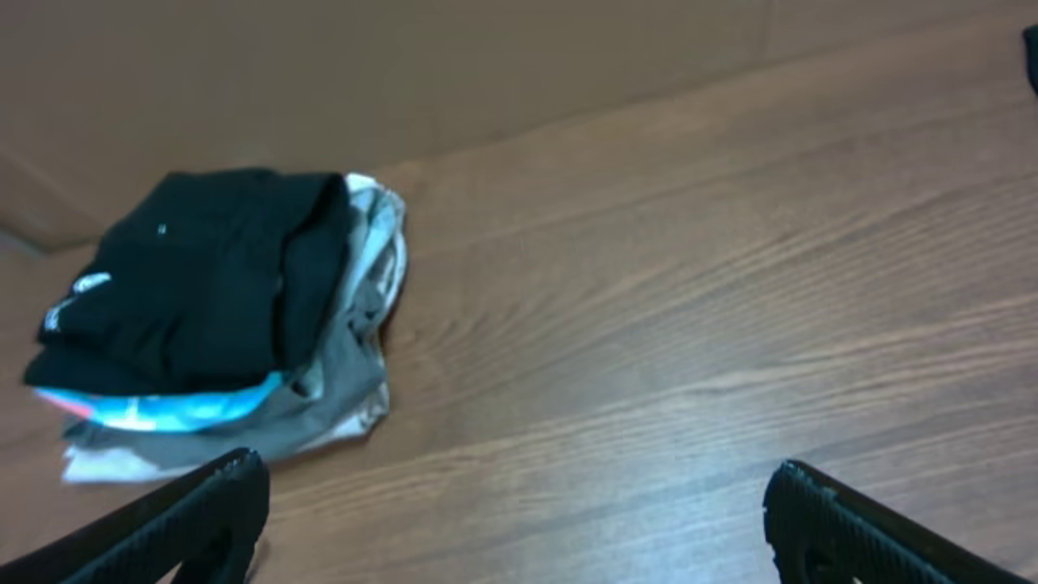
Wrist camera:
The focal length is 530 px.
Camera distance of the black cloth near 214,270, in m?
0.396
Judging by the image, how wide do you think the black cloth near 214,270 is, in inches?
8.2
